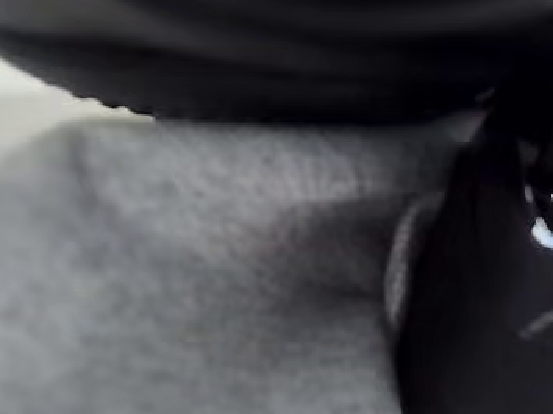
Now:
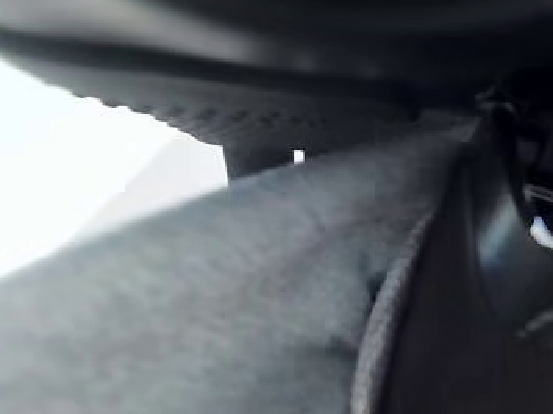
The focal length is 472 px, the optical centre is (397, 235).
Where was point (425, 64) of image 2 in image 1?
on the gripper
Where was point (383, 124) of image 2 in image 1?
moved
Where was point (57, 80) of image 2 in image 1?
on the gripper
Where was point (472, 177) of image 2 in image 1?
on the gripper
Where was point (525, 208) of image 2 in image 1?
on the gripper
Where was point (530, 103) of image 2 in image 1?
on the gripper
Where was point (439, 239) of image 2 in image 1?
on the gripper
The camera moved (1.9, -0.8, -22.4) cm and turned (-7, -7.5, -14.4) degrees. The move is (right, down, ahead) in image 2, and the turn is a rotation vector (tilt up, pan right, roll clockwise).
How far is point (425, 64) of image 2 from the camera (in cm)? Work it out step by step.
Match in image 1: it moves with the camera, so can't triangulate
Depth by eye ≈ 6.0 cm
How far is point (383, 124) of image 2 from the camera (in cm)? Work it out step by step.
Match in image 1: it moved, so can't triangulate
Depth by eye ≈ 7.3 cm
